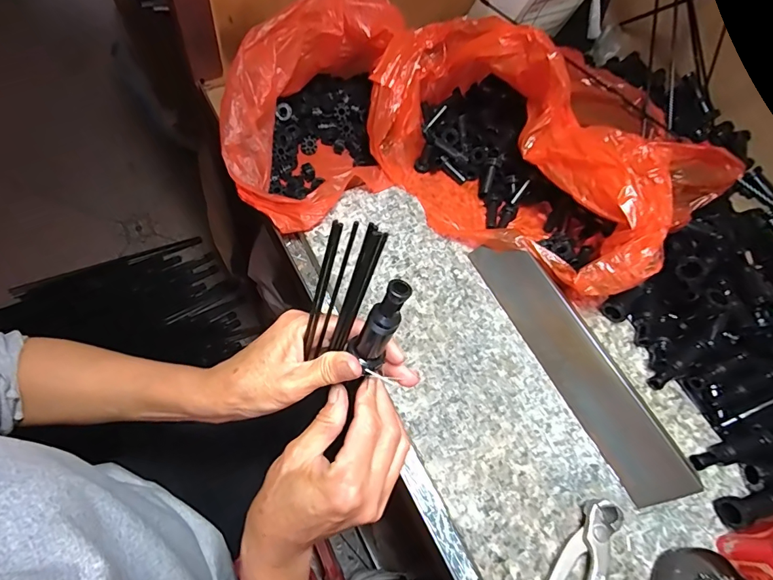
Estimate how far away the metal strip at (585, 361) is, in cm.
39.2
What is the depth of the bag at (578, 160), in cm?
44.7
